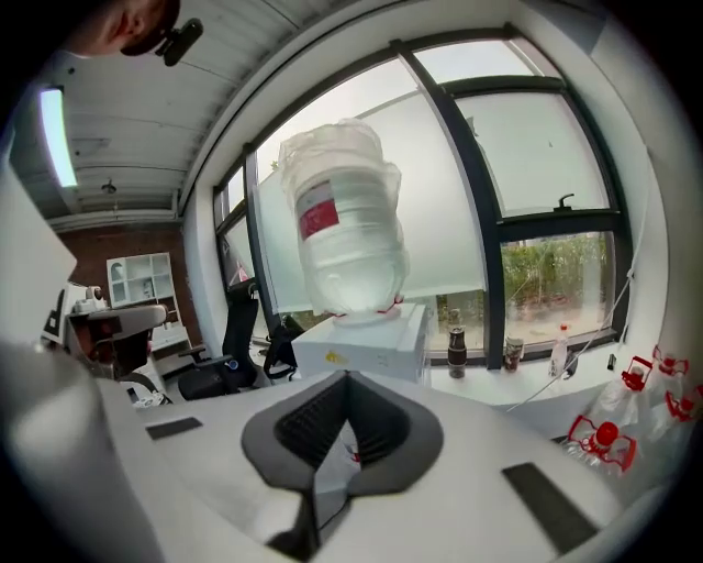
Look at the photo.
**Question:** Please tell me the depth of the point at [283, 147] as seen from the camera.
Options: 30.4 in | 18.9 in | 7.3 in | 11.7 in
**Answer:** 11.7 in

**Question:** Please tell me the depth of the point at [354, 293] as seen from the camera.
Options: 13.6 in | 55.3 in | 111.7 in | 27.4 in
**Answer:** 13.6 in

**Question:** Please tell me the depth of the point at [358, 192] as seen from the camera.
Options: 35.4 in | 11.3 in | 62.6 in | 20.0 in
**Answer:** 11.3 in

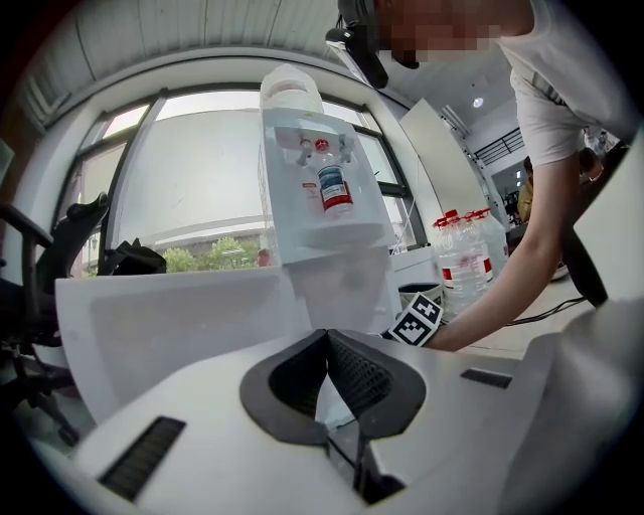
**Question:** Please tell me the depth of the point at [227, 281] as seen from the camera.
Options: 6.6 in | 14.3 in
**Answer:** 6.6 in

**Question:** Please tell me the depth of the point at [273, 135] as seen from the camera.
Options: 11.4 in | 19.0 in | 4.1 in | 6.9 in
**Answer:** 11.4 in

**Question:** Please tell me the depth of the point at [240, 133] as seen from the camera.
Options: 18.7 in | 138.3 in | 71.0 in | 36.4 in
**Answer:** 36.4 in

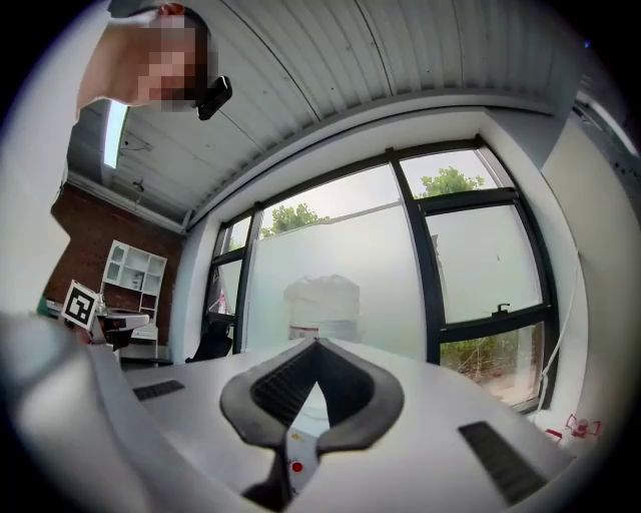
**Question:** Please tell me the depth of the point at [347, 178] as seen from the camera.
Options: 176.7 in | 96.8 in | 322.5 in | 53.1 in
**Answer:** 53.1 in

**Question:** Please tell me the depth of the point at [187, 251] as seen from the camera.
Options: 159.0 in | 314.7 in | 80.3 in
**Answer:** 80.3 in

**Question:** Please tell me the depth of the point at [277, 275] as seen from the camera.
Options: 34.7 in | 21.9 in | 86.8 in | 54.9 in
**Answer:** 54.9 in

